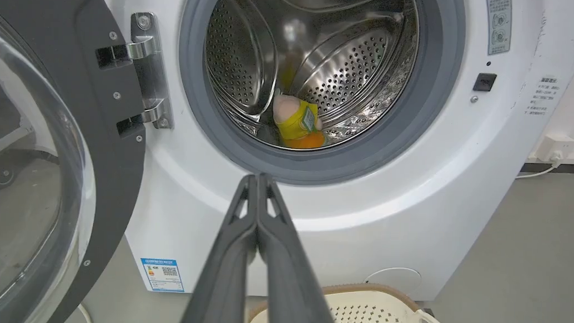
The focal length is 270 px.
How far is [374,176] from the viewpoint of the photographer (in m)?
0.427

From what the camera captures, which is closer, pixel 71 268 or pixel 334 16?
pixel 71 268

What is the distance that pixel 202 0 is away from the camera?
288 mm

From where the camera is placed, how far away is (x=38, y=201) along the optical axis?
0.230 metres

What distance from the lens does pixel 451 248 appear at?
1.623 feet

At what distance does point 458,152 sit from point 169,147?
416 mm

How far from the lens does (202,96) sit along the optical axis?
1.134ft

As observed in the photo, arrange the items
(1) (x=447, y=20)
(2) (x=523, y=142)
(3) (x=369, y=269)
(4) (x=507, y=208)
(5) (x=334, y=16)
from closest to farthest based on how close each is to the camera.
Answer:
(1) (x=447, y=20), (2) (x=523, y=142), (3) (x=369, y=269), (5) (x=334, y=16), (4) (x=507, y=208)

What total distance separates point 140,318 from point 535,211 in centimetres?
117.4

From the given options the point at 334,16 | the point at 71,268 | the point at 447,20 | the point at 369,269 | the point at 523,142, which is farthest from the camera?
the point at 334,16

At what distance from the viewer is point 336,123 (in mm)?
746

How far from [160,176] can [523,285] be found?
85.9 centimetres

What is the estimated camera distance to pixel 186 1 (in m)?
0.291

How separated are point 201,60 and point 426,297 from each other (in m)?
0.623

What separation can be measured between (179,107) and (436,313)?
0.661 metres

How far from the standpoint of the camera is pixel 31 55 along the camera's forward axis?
0.190 meters

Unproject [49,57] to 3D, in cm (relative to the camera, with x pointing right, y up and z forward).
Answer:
(-19.6, 8.6, 20.3)

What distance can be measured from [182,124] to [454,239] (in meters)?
0.483

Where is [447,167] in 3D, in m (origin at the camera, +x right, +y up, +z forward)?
(0.231, -0.009, 0.413)

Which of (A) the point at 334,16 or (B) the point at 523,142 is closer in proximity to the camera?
(B) the point at 523,142

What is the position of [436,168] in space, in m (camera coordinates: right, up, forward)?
(0.218, -0.010, 0.419)

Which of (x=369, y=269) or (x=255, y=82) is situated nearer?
(x=369, y=269)

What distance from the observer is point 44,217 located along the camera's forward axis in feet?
0.785
